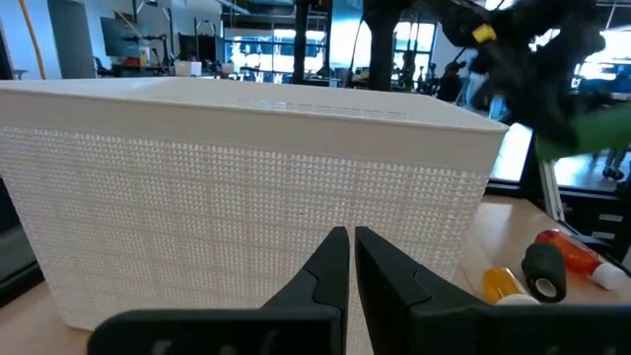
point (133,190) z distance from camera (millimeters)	224
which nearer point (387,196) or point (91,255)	point (387,196)
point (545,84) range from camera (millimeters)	379
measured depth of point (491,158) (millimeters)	184
